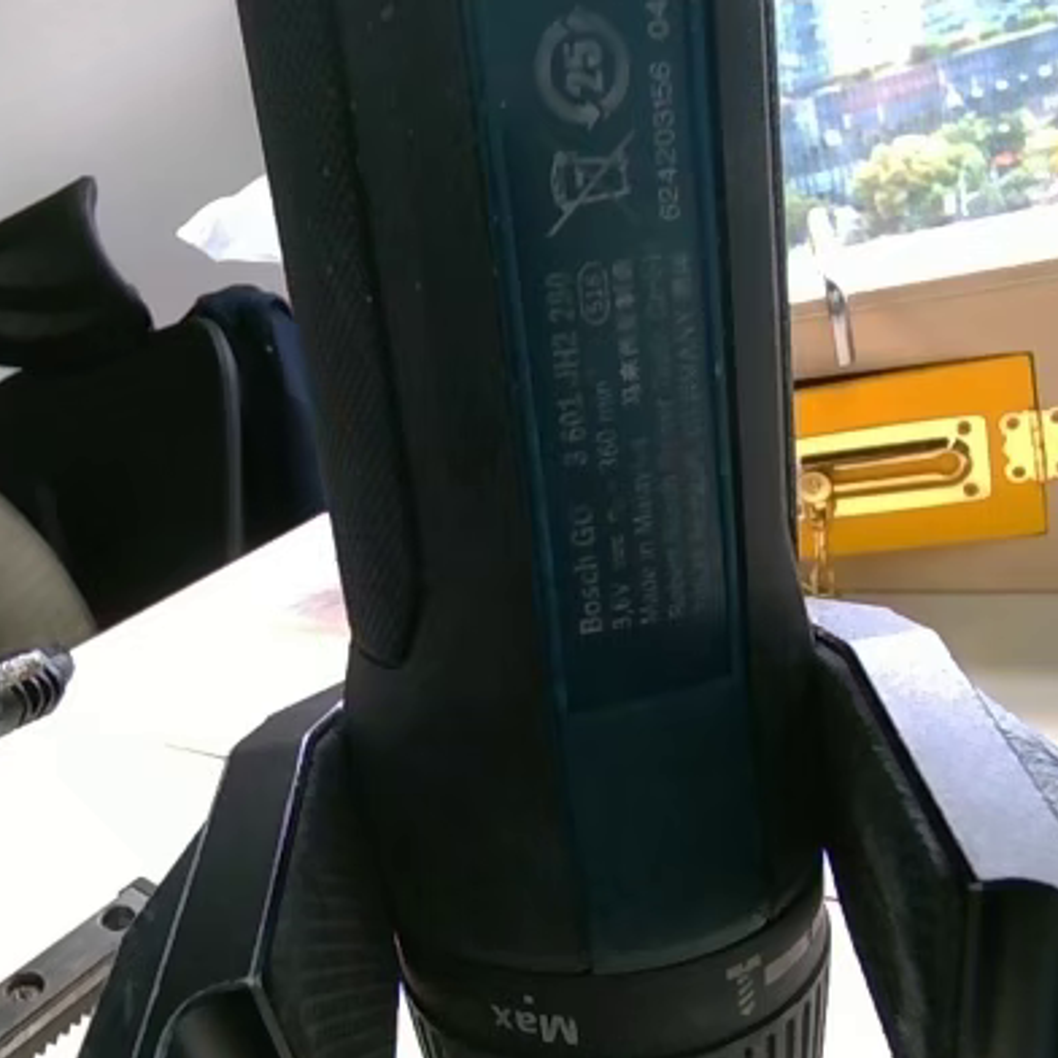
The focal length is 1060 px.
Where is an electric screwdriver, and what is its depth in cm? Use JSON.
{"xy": [527, 190], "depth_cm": 6.1}
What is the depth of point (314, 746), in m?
0.081
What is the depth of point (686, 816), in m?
0.075
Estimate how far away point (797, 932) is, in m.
0.082
